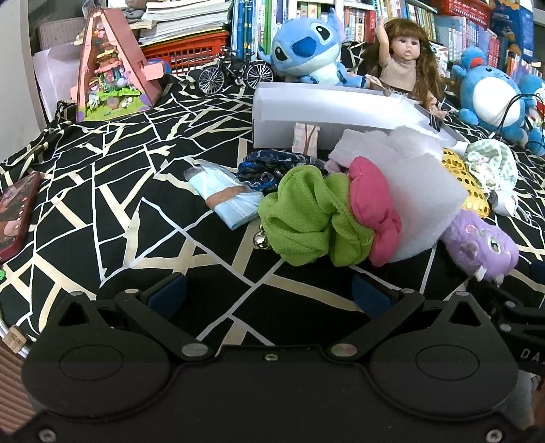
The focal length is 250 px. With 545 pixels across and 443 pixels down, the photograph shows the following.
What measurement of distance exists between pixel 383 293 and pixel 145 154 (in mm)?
288

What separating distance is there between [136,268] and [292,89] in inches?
15.96

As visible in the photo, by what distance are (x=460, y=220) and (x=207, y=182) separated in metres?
0.206

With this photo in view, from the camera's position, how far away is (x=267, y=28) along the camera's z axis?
0.483m

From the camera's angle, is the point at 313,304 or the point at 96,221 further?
the point at 96,221

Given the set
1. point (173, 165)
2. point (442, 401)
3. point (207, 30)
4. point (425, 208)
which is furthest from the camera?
point (207, 30)

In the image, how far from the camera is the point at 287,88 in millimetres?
428

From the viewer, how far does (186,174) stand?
231 mm

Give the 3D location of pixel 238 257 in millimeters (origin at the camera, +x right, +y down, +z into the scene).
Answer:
(-22, 28, 167)

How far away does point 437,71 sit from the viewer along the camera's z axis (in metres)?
0.423

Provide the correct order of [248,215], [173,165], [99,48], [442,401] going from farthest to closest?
[99,48], [173,165], [248,215], [442,401]

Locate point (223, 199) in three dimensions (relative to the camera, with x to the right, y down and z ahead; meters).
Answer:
(-0.037, -0.012, 0.193)

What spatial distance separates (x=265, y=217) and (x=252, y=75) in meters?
0.483

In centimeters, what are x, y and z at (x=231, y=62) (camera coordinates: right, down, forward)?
(-8.7, -33.4, 48.3)

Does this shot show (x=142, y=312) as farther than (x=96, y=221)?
No

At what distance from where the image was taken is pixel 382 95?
0.432 m

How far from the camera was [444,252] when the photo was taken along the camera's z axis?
167 millimetres

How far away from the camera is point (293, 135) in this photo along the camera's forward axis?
26.9 centimetres

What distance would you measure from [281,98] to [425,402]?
46.8 cm

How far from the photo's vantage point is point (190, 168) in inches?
9.23

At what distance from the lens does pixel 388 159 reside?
0.510 feet

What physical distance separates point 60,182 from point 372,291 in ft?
1.135

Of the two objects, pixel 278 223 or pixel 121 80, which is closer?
pixel 278 223
